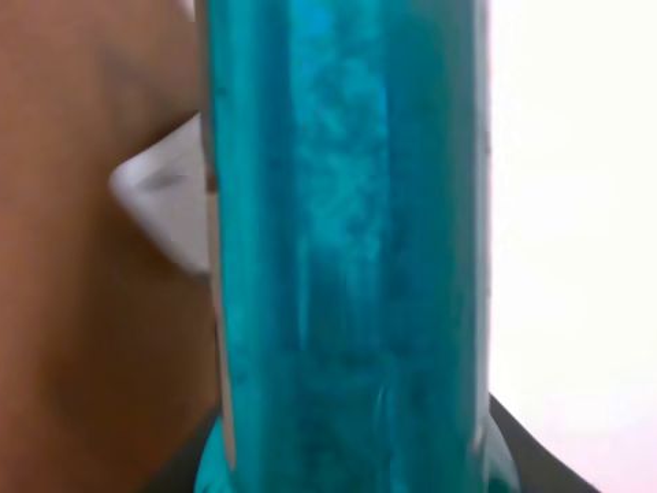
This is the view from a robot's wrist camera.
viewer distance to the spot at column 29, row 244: 23.5 cm
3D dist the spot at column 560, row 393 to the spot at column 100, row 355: 43.3 cm
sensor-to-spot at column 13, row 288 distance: 22.6 cm
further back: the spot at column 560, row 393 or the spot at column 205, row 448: The spot at column 560, row 393
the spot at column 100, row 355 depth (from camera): 25.6 cm
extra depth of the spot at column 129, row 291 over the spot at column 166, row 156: 4.0 cm
